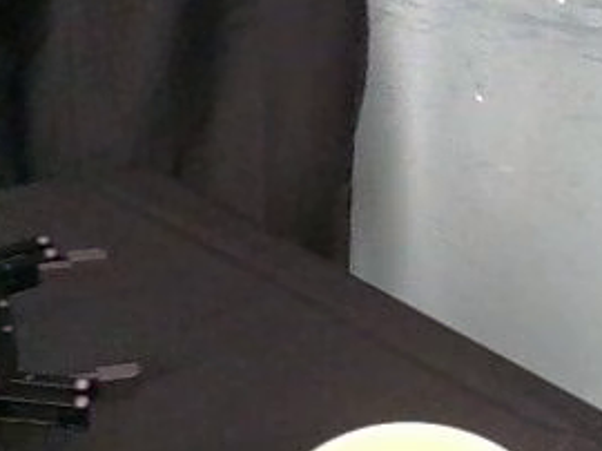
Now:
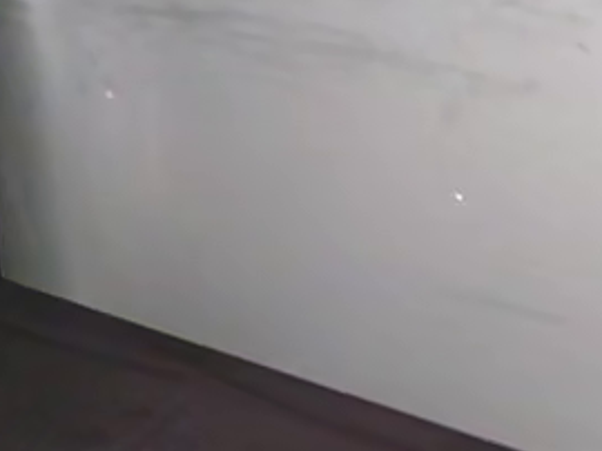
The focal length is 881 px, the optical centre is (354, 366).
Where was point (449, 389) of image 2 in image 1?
out of view
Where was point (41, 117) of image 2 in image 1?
[406, 111]
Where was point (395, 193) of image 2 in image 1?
out of view
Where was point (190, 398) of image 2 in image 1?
out of view
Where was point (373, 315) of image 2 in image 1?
out of view
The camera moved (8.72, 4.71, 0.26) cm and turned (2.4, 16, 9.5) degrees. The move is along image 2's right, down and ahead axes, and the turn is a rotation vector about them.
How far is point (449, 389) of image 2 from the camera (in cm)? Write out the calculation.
Same point in image 1: out of view, so can't triangulate
Estimated depth ≈ 83.8 cm
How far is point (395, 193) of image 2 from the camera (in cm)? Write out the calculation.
Same point in image 1: out of view, so can't triangulate
Estimated depth ≈ 77.9 cm
